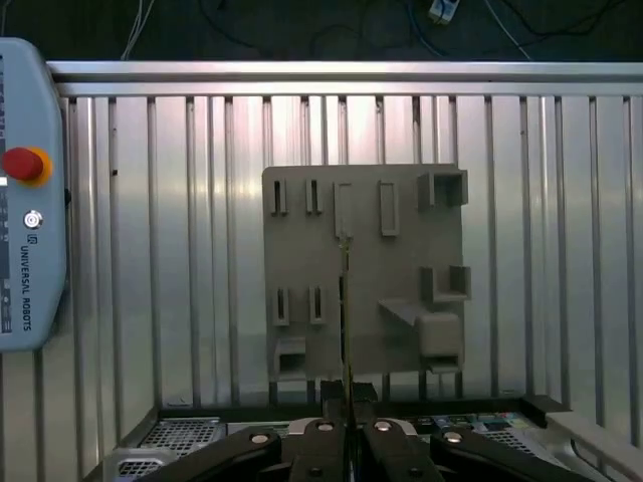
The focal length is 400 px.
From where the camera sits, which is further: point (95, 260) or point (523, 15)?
point (523, 15)

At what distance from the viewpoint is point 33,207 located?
369 mm

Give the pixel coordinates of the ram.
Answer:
(347,311)

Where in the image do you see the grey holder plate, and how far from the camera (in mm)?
(402,271), 414 mm

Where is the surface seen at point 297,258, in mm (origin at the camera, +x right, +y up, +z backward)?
(-22, -12, -409)

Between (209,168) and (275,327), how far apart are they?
0.179 meters

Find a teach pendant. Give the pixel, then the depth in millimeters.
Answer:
(25, 202), 368 millimeters

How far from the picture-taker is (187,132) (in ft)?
1.364

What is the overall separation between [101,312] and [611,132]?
580mm

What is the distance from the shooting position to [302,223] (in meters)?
0.409

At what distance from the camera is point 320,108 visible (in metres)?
0.421

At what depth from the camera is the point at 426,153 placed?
0.424m

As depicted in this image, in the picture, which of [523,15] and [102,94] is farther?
[523,15]

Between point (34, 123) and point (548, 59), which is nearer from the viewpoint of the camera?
point (34, 123)

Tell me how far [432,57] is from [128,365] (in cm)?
125.3

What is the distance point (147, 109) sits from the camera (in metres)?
0.410

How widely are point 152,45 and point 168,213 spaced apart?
1.067 m

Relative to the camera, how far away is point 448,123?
426 millimetres

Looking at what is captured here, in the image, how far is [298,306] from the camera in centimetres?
40.8

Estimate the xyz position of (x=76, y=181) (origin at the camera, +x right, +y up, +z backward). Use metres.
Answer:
(-0.252, 0.068, -0.408)
